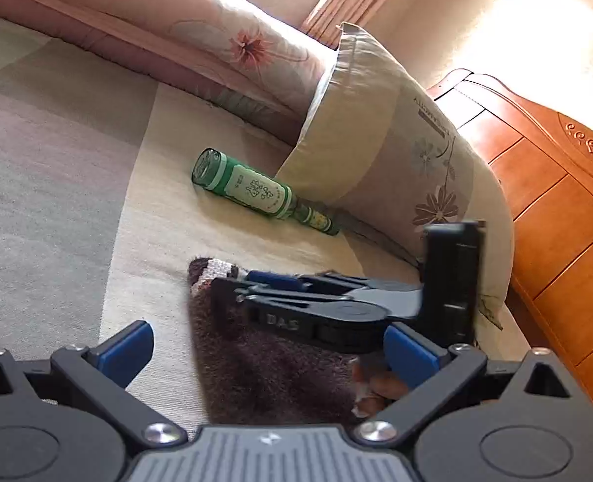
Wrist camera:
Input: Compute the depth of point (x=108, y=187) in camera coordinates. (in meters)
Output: 0.328
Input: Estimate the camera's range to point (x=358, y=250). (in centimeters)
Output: 58.2
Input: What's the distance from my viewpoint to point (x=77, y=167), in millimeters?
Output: 318
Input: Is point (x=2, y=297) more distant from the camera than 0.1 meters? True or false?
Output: True
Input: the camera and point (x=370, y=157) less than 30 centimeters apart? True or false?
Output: False
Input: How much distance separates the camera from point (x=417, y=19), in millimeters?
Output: 2033
